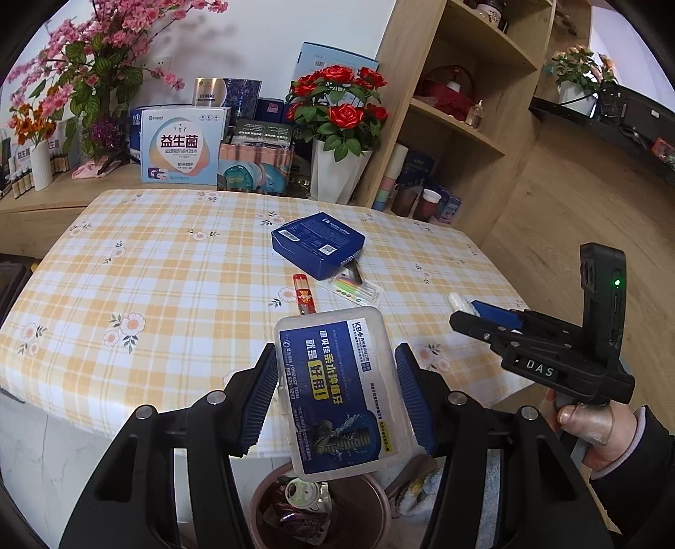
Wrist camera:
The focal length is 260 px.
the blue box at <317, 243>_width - 13.7 cm
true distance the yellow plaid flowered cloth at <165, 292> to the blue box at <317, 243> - 27.2 cm
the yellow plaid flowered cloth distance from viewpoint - 32.5 cm
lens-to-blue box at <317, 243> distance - 46.0 cm
